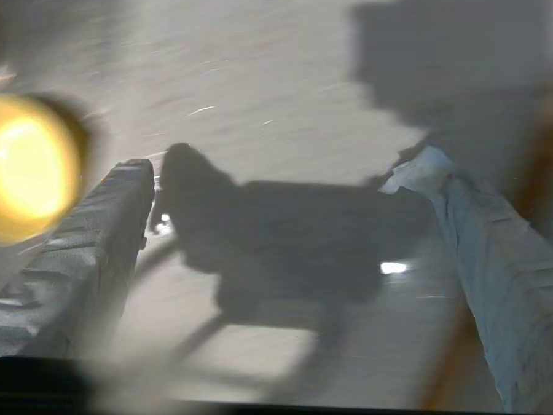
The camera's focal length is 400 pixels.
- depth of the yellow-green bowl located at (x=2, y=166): 36 cm
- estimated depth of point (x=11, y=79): 36 cm
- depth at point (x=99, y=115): 35 cm
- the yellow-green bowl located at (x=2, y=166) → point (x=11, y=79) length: 8 cm
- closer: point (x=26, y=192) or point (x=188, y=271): point (x=188, y=271)
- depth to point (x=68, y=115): 35 cm
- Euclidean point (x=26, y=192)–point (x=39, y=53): 13 cm
